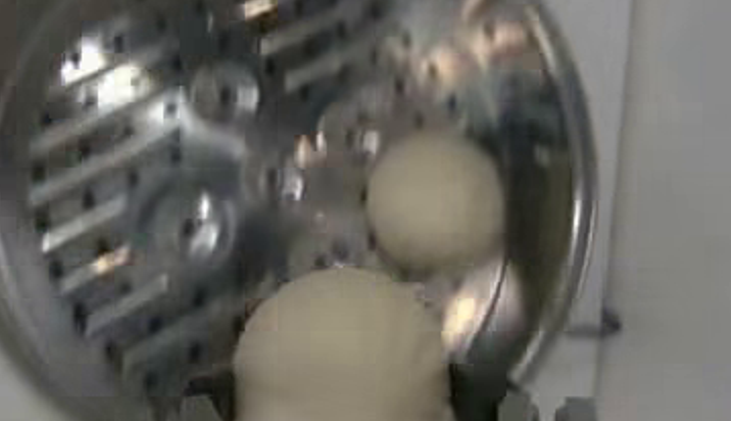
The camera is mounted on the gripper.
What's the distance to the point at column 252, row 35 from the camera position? 373 mm
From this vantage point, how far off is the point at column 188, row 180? 345 mm
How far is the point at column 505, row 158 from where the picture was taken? 376 mm
